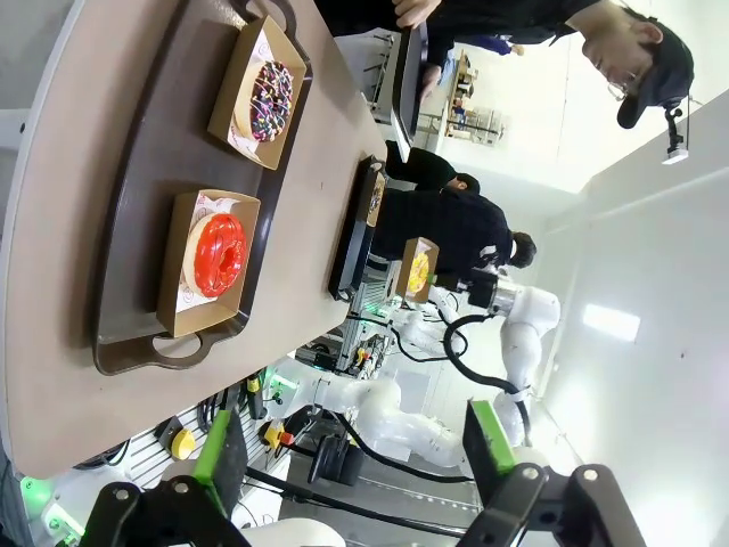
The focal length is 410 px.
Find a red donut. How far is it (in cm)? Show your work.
Location: (213, 261)
Edges: (204, 295), (225, 213)
Apparent span = sqrt((225 - 204)**2 + (295 - 213)**2) = 85 px
Real span ~ 8.8 cm
Distance = focal length * real span / apparent span = 410 * 8.8 / 85 = 42.4 cm
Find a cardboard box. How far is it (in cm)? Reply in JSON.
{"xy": [186, 321], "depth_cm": 40.5}
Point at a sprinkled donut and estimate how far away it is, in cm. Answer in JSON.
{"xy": [262, 116], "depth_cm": 40.9}
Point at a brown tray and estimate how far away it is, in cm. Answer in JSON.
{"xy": [171, 158], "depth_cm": 34.3}
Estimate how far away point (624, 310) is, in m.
2.845
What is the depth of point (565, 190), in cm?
453.1
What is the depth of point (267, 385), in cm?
114.3
